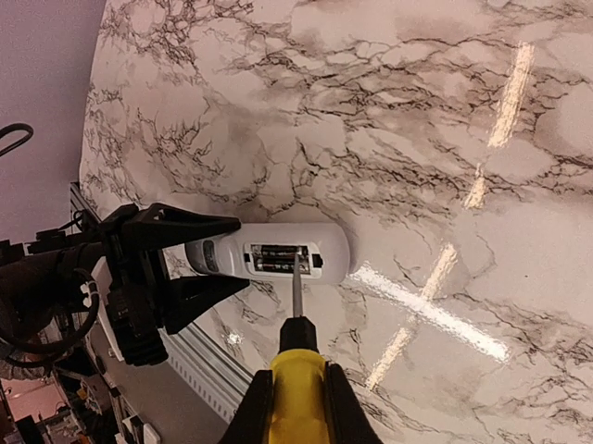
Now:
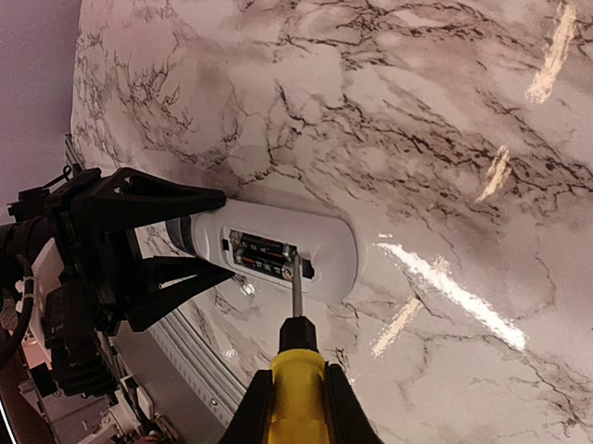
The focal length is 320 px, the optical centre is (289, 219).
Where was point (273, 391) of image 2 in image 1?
on the gripper
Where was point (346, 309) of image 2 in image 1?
[355, 295]
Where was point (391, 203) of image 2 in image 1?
[382, 215]
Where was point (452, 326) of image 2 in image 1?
[431, 291]
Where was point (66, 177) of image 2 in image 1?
[76, 222]
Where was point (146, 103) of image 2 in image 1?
[176, 154]
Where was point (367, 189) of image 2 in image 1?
[365, 208]
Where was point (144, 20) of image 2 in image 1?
[171, 84]
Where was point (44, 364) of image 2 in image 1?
[28, 417]
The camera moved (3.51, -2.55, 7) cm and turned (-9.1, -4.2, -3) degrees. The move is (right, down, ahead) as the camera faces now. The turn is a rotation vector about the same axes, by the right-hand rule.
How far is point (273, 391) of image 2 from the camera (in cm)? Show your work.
Match in image 1: it moves with the camera, so can't triangulate
Depth ≈ 8.4 cm
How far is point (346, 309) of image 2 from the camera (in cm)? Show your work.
Match in image 1: (355, 295)
Lens distortion: small
With the camera's turn undone = (355, 295) rotated by (9.1, 4.2, 3) degrees = (375, 248)
Disparity in y = 248 - 309 = -61 px
Pixels from centre = 248 - 219 = 29 px
Depth = (focal length × move down - pixels from centre × move ahead) / disparity = (320 × (-2.55) - 29 × 7) / (-61) = (-816 - 203) / (-61) = -1019 / (-61) = 16.7 cm
